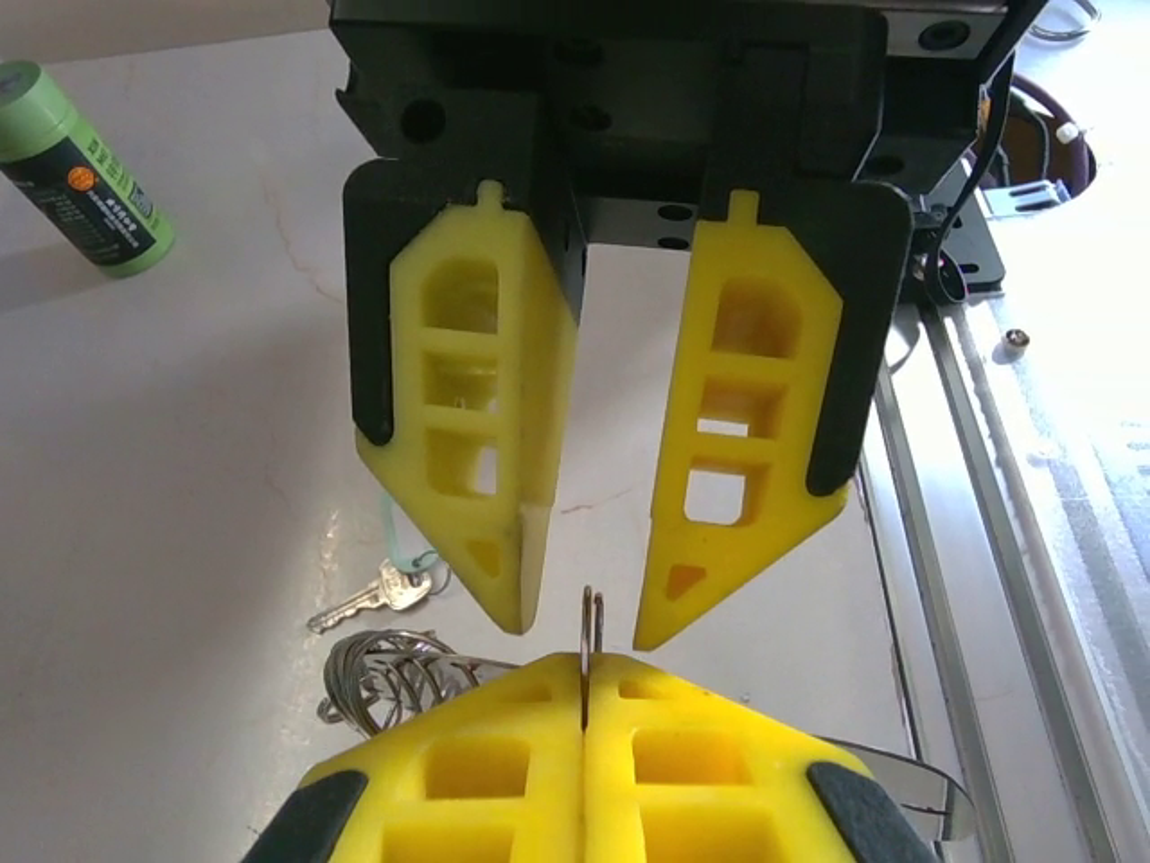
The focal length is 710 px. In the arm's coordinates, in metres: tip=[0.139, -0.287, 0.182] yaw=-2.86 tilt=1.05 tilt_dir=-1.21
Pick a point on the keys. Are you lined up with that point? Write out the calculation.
Keys: at (363, 603)
Going straight down, the gripper lands at: (663, 822)
Error right in the image ≈ -0.115 m
Error up in the image ≈ 0.081 m
Image right, in the arm's axes = (cos(yaw), sin(yaw)) = (cos(-2.86), sin(-2.86)) = (-0.961, -0.278)
Image up, in the arm's axes = (-sin(yaw), cos(yaw)) = (0.278, -0.961)
Move = error right × image right + error up × image up = -0.115 × (-0.961, -0.278) + 0.081 × (0.278, -0.961) = (0.133, -0.046) m
Goal = tip + move = (0.139, -0.287) + (0.133, -0.046) = (0.272, -0.333) m
Distance to move = √(0.133² + (-0.046)²) = 0.141 m
Lined up (within 0.02 m)? 0.141 ≥ 0.02, so no
